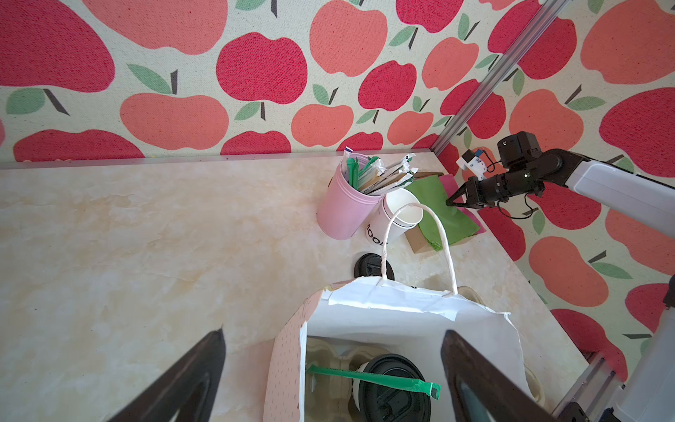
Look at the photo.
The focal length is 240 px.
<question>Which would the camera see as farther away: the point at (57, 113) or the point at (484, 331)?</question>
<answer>the point at (57, 113)</answer>
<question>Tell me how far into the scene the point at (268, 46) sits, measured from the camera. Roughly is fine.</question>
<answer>approx. 18 inches</answer>
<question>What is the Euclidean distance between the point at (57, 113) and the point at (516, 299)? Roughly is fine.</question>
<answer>approx. 42 inches</answer>
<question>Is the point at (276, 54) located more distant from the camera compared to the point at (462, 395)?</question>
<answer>yes</answer>
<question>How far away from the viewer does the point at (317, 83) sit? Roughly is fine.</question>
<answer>approx. 22 inches</answer>
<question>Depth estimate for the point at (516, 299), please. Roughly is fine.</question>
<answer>approx. 25 inches</answer>
